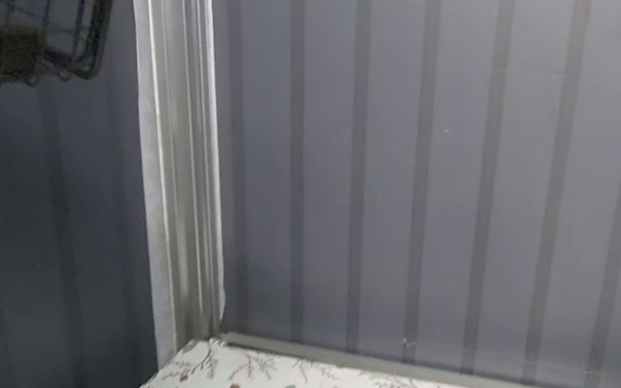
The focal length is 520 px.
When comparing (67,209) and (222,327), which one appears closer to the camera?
(67,209)

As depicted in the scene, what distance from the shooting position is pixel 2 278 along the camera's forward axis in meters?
0.377

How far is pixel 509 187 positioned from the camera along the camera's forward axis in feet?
1.336

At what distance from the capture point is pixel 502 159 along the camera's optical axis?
40.3cm

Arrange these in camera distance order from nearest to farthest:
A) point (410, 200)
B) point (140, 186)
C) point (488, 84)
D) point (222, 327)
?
point (488, 84) → point (410, 200) → point (140, 186) → point (222, 327)

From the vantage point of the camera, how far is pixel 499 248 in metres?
0.425

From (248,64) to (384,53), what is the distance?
0.119 metres

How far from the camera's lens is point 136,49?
45.1 centimetres

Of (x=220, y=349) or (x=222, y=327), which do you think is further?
(x=222, y=327)

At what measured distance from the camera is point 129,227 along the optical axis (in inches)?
18.73

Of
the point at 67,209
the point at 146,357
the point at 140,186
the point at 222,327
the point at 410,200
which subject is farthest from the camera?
the point at 222,327

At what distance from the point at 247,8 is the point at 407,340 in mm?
308

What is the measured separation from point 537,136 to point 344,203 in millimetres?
176

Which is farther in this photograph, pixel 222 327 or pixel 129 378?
pixel 222 327

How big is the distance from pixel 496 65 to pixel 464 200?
0.357 ft

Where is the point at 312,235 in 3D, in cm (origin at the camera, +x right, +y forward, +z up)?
(0.7, 49.0, -3.5)

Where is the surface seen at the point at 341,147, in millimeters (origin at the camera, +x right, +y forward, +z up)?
(30, 455, 38)

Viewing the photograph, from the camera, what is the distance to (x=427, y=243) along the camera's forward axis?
1.473 ft

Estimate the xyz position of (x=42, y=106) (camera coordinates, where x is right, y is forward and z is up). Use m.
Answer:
(-0.165, 0.384, 0.054)

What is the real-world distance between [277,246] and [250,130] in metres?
0.104

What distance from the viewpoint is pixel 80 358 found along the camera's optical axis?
44.8cm

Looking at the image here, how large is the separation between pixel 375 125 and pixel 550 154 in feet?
0.480

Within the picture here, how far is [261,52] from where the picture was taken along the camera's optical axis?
457 millimetres
